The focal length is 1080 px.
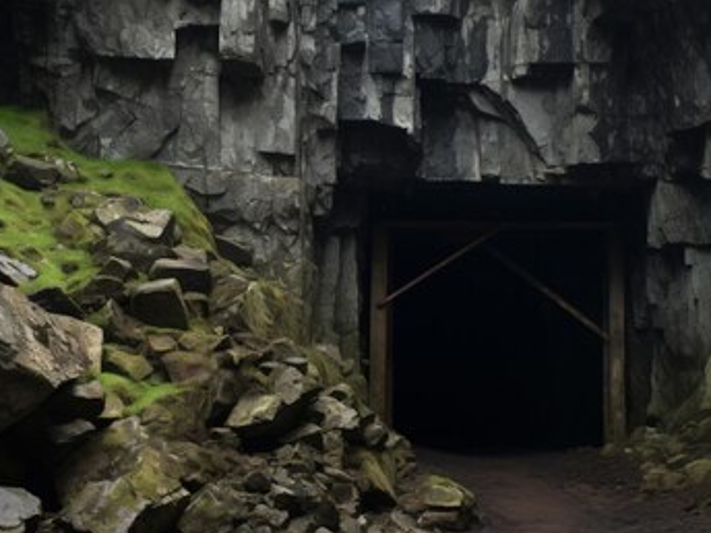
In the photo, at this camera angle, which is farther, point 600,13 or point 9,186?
point 600,13

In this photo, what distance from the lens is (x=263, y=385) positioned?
1576 cm

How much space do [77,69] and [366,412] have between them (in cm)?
979

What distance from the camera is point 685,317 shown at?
24579 millimetres

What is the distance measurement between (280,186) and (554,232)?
10.6 metres

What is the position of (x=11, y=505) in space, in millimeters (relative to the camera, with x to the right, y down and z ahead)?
(-3661, 2541, 11605)

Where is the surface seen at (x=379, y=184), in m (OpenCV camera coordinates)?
(0.59, -2.01, 26.48)

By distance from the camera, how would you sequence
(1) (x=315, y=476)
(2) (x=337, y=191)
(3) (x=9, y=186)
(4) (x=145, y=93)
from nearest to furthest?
(1) (x=315, y=476) → (3) (x=9, y=186) → (4) (x=145, y=93) → (2) (x=337, y=191)

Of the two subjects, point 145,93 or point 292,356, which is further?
point 145,93

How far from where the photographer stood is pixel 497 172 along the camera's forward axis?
2590 cm

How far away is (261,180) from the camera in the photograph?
22581mm

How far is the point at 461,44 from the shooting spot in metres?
25.5

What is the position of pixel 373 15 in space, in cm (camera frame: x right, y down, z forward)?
(41, -581, 2493)

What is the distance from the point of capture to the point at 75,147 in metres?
22.0

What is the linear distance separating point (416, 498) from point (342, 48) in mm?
11936

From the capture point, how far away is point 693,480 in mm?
19648

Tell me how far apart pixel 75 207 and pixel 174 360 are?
16.9ft

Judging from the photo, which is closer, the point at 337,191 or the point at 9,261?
the point at 9,261

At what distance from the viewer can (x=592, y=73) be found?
973 inches

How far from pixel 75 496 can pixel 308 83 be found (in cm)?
1376

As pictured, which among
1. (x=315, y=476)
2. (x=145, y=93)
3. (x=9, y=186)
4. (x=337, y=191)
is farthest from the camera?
(x=337, y=191)

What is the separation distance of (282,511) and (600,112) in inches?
572

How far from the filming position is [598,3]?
79.0 feet
